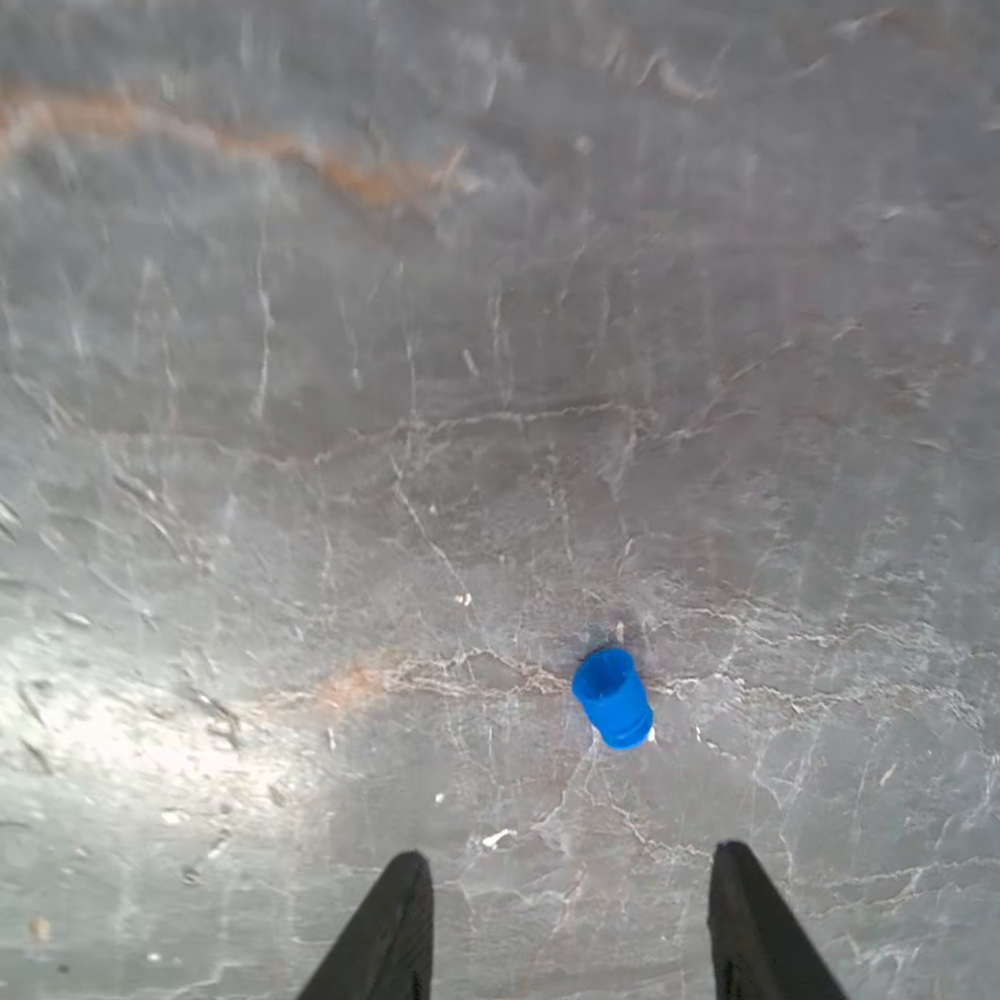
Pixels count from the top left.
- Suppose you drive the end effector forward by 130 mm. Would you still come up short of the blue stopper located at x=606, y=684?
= nope
